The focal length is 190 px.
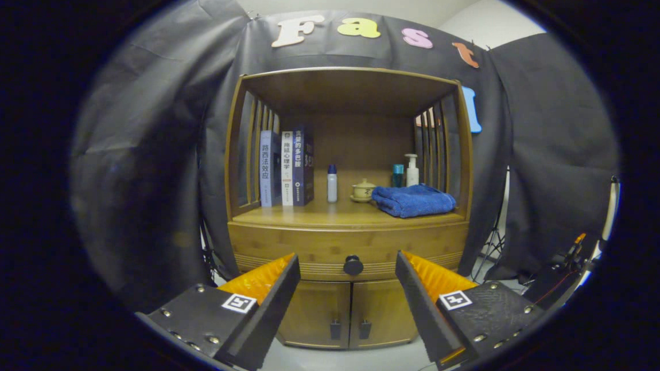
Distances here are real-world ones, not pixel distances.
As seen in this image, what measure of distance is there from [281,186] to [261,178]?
0.222 ft

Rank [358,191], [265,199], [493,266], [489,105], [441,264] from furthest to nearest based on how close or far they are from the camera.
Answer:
[493,266], [489,105], [358,191], [265,199], [441,264]

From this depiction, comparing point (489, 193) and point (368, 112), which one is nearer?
point (368, 112)

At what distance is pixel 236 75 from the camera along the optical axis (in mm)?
657

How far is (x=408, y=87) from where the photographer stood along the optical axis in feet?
1.31

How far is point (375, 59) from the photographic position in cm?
66.8

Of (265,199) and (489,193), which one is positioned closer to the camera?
(265,199)

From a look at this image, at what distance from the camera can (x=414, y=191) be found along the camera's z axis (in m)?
0.49

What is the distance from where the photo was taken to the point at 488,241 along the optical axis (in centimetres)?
88.5

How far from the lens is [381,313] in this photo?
36.8 cm

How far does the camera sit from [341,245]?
35.2 cm

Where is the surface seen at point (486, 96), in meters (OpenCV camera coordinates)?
(0.884, -0.607, 0.672)

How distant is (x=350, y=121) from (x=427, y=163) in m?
0.35

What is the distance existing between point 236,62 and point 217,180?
67.5 centimetres

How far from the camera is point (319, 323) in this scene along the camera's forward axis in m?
0.38

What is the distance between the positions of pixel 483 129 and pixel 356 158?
28.80 inches

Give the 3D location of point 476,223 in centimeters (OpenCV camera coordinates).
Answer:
(78.1, 23.8, 76.6)

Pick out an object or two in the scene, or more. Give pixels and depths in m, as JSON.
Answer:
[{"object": "folded blue towel", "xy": [414, 200], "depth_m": 0.382}, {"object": "bamboo countertop", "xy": [316, 215], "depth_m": 0.445}, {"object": "small beige lidded ceramic cup", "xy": [363, 190], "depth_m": 0.596}, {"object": "round black knob", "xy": [353, 265], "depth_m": 0.334}, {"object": "slatted side panel", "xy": [253, 155], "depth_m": 0.509}, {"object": "light-brown bamboo cabinet", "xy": [348, 241], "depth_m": 0.351}]
